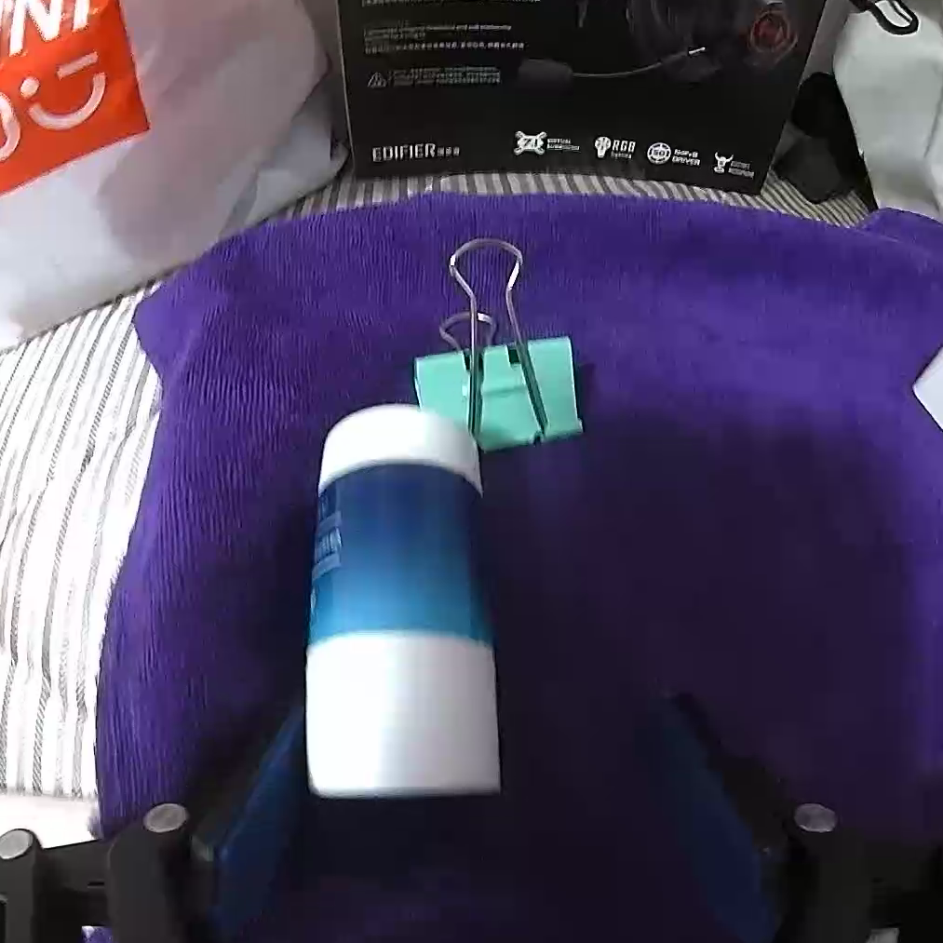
Along the camera's viewing axis, the blue-and-white tube is 10 cm out.
To fit around the blue-and-white tube, the fingers should spread 3 cm.
The z-distance from the camera to the green binder clip is 14 cm.
